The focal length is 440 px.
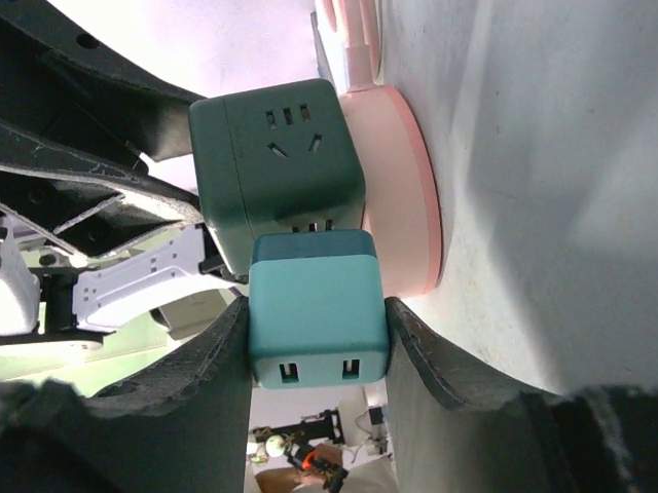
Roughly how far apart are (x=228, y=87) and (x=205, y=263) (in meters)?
0.348

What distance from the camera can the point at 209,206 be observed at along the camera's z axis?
0.150 metres

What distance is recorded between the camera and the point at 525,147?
0.303ft

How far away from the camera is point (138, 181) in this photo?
0.590 feet

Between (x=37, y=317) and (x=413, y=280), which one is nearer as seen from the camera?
(x=413, y=280)

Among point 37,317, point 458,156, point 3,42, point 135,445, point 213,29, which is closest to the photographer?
point 135,445

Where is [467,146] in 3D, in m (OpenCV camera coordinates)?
(0.039, -0.028, 0.126)

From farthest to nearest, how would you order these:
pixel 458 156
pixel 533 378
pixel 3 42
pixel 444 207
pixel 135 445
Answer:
1. pixel 3 42
2. pixel 444 207
3. pixel 458 156
4. pixel 533 378
5. pixel 135 445

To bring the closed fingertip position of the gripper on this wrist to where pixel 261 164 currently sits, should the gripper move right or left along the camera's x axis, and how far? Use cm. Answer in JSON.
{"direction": "left", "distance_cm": 2.0}

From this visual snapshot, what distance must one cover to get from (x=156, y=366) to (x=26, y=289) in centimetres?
41.4

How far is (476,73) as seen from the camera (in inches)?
4.30

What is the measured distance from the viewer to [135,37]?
0.563m

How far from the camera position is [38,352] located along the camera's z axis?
1.594 ft

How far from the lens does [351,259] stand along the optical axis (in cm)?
13.4

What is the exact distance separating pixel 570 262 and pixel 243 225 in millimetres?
103

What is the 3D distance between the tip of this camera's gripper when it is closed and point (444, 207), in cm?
5.6

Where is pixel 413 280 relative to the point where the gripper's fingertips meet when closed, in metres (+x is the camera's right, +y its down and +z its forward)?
(0.039, -0.003, 0.039)

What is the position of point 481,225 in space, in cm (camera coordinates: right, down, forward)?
(4.4, -0.6, 12.7)

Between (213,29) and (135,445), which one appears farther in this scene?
(213,29)

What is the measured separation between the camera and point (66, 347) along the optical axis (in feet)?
1.639

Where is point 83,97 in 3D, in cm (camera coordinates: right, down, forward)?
(-11.3, -6.9, 20.1)

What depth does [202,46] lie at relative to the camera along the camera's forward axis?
59.2 centimetres

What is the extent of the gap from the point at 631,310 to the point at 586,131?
29 mm

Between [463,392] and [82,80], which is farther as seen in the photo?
[82,80]

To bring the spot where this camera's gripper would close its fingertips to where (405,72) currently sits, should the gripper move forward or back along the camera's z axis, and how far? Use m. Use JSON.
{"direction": "forward", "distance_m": 0.027}

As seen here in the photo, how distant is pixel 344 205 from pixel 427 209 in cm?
3.4

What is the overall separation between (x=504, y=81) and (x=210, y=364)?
85mm
